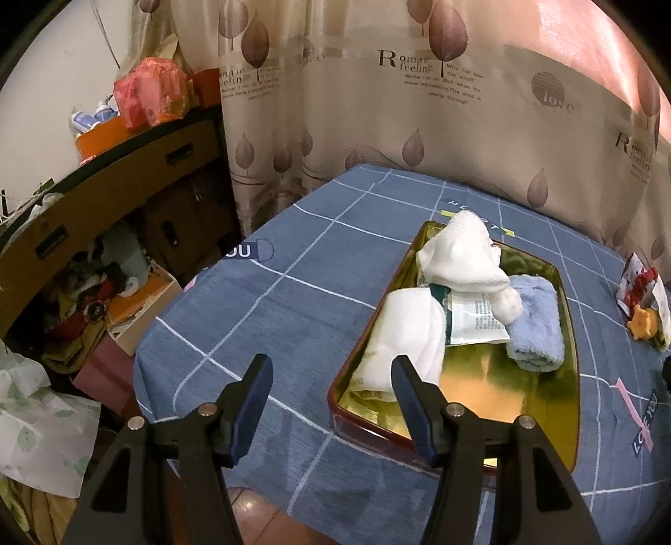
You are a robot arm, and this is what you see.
Say the depth of the folded white cloth located at (407, 339). I need it in centimetres.
16.3 centimetres
what is distance of the light blue towel located at (537, 323) to the camera
I need it in centimetres.
17.4 centimetres
How far away from the viewer does the point at (278, 354) sit, in centimetres?
21.0 centimetres
